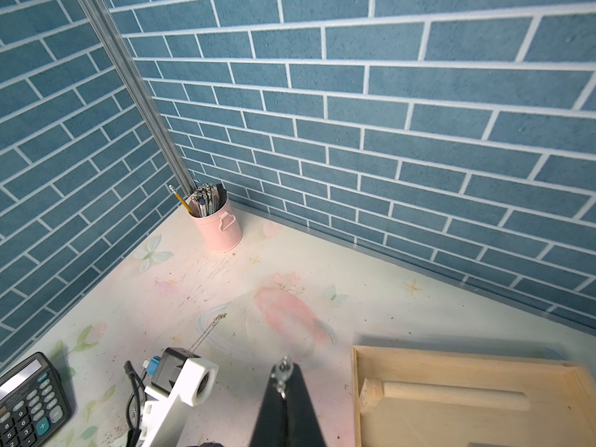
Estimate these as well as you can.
Depth reading at the point at (13, 224)?
Depth: 46.6 cm.
How far does the camera sit from the point at (236, 142)?
The point at (236, 142) sits about 57.0 cm away.
I need to know if the worktop at (304, 272) is closer than 30 cm to the camera. True or false?
False
